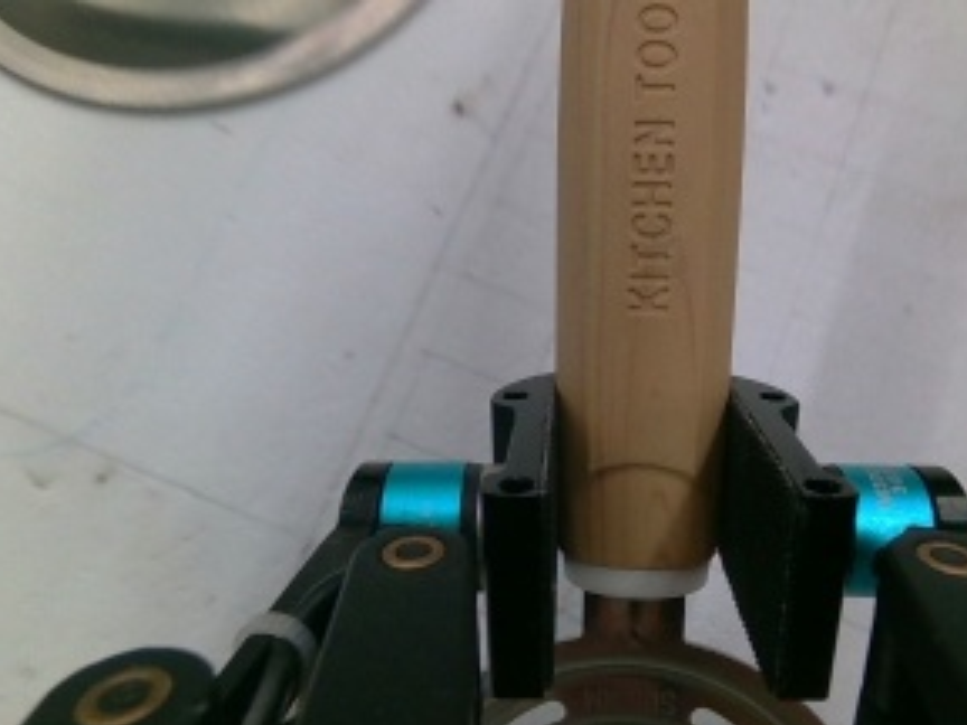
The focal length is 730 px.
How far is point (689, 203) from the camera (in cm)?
8.0
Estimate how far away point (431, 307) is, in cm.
16.2
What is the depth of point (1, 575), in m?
0.148
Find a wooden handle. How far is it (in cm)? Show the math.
Position in the image: (653, 52)
Edges: (557, 281), (732, 287)
Size in the image = sqrt((732 - 557)^2 + (287 - 281)^2) = 175 px
Physical size ≈ 2.0 cm
Depth = focal length * physical size / size in the image = 730 * 2.0 / 175 = 8.3 cm
